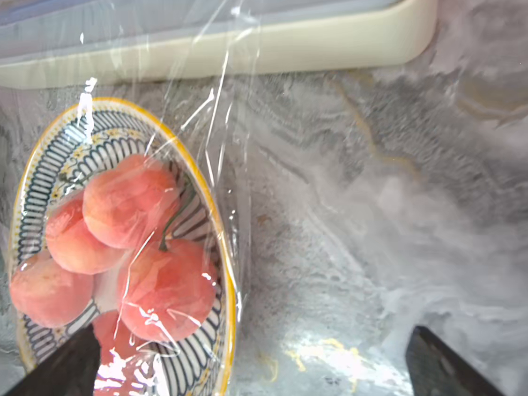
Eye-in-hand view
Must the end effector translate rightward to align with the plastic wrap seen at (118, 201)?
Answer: no
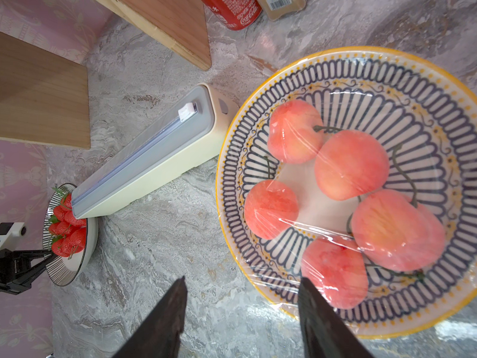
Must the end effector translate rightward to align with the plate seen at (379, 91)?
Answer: yes
